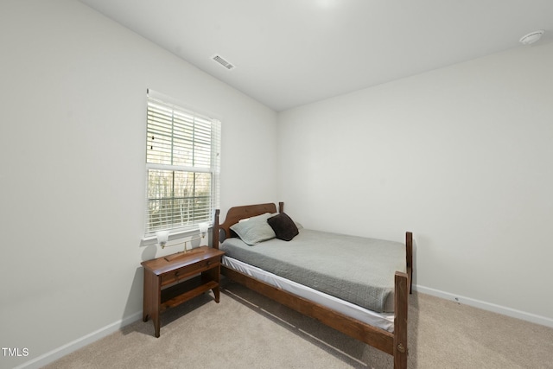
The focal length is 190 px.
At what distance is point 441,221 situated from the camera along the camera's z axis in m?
2.36

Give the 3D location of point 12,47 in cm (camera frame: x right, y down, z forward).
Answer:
(-179, -93, 130)

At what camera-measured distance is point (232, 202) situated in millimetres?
2908

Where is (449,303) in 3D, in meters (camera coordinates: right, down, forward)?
(2.01, 1.39, 2.23)

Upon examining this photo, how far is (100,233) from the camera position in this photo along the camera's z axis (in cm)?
168

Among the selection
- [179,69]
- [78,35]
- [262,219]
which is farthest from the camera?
[262,219]

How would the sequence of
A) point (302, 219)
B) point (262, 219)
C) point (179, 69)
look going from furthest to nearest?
point (302, 219)
point (262, 219)
point (179, 69)

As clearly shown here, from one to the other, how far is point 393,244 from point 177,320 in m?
2.61

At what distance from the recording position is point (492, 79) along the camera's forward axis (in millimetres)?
2111

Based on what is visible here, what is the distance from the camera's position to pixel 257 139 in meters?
3.38

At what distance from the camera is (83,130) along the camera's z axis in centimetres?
158

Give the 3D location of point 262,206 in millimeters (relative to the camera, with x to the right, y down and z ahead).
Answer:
(-249, 393, 3361)

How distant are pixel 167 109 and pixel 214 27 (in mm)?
970

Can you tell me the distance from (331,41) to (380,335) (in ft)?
8.49

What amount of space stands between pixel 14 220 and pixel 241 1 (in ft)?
7.53

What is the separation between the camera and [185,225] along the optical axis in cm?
236

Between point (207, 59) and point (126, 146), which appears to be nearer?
point (126, 146)

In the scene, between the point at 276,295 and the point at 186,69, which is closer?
the point at 276,295

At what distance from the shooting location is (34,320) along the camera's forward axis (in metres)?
1.37

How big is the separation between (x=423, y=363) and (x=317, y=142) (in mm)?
2854

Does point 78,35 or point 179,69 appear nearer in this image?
point 78,35

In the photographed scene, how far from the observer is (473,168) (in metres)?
2.20

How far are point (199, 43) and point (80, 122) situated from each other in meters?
1.33
